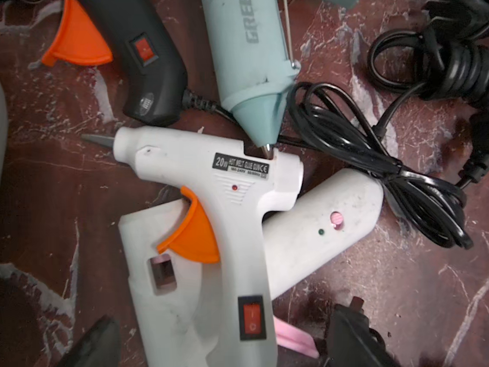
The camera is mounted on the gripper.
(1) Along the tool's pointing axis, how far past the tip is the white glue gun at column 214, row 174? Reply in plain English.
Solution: Along the gripper's pointing direction, the white glue gun at column 214, row 174 lies ahead of the fingertips by 0.069 m.
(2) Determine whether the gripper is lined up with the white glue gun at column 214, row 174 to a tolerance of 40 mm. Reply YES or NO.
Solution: YES.
